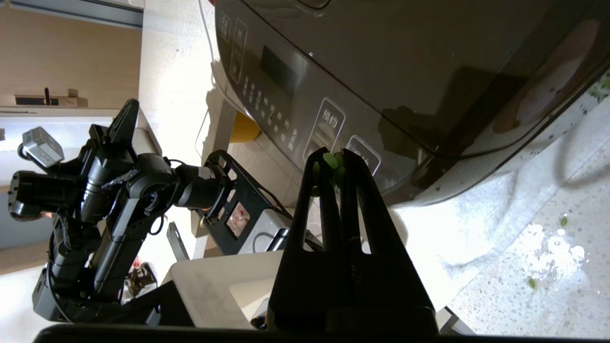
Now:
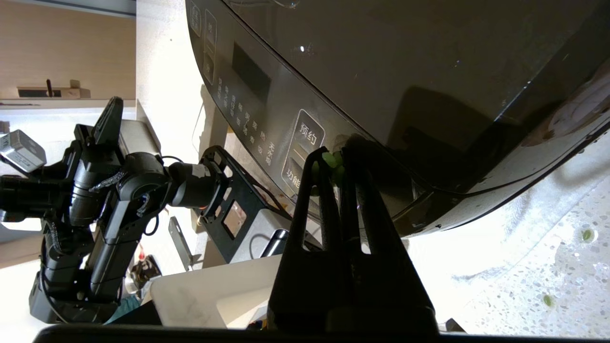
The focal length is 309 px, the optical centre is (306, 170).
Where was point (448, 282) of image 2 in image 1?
[443, 272]
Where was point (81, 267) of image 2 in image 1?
[85, 266]
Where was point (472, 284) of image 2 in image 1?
[464, 272]
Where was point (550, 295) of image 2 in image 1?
[534, 278]
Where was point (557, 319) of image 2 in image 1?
[540, 300]
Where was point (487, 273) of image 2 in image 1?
[478, 261]
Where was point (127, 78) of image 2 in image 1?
[126, 88]
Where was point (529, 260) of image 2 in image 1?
[515, 247]
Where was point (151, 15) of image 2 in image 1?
[158, 27]
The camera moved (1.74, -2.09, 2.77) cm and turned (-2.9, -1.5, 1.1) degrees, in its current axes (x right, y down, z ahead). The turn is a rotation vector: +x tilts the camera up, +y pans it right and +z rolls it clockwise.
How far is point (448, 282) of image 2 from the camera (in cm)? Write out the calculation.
Match in image 1: (443, 272)
Lens distortion: small
With the camera's turn undone = (443, 272) rotated by (2.9, 1.5, -1.1) degrees = (452, 253)
Disparity in y = 253 − 282 = -29 px
Pixels from centre = 253 − 170 = 83 px
Depth = (focal length × move down − pixels from centre × move ahead) ÷ disparity = (309 × (-2.09) − 83 × 2.77) ÷ (-29) = (-645.81 − 229.91) ÷ (-29) = -875.72 ÷ (-29) = 30.2 cm
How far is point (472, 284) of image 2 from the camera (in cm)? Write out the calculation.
Match in image 1: (464, 272)
Lens distortion: small
With the camera's turn undone = (464, 272) rotated by (2.9, 1.5, -1.1) degrees = (474, 253)
Disparity in y = 253 − 284 = -31 px
Pixels from centre = 253 − 170 = 83 px
Depth = (focal length × move down − pixels from centre × move ahead) ÷ disparity = (309 × (-2.09) − 83 × 2.77) ÷ (-31) = (-645.81 − 229.91) ÷ (-31) = -875.72 ÷ (-31) = 28.2 cm
